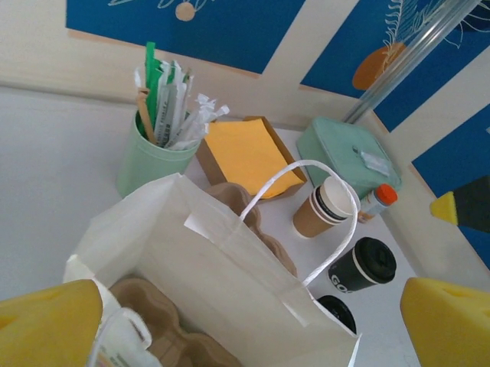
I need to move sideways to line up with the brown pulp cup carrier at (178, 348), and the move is 0.089 m to the left.
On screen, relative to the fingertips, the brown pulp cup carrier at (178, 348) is lower.
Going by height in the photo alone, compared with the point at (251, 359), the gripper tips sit higher.
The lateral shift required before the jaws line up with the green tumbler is 0.146 m to the left.
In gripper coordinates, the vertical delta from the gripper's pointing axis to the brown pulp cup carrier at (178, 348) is 0.282 m down.
